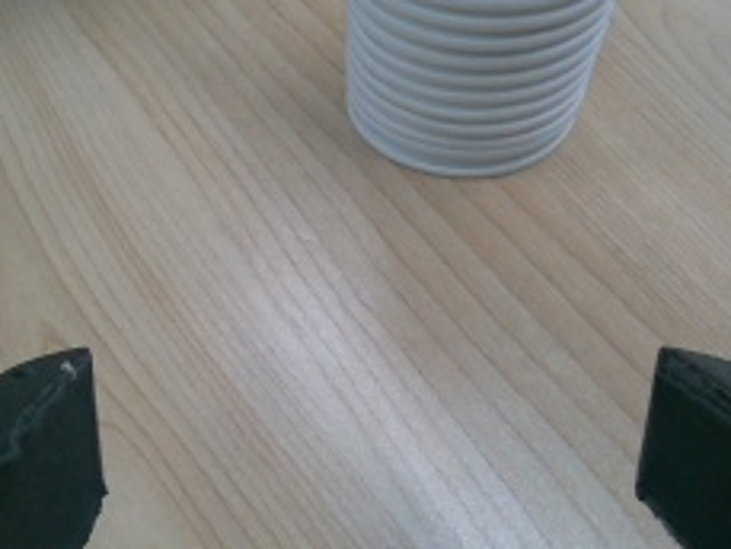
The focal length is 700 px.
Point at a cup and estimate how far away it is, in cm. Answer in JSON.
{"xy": [477, 36], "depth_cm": 16.7}
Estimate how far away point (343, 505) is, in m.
0.15
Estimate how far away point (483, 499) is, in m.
0.15
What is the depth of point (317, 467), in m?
0.16
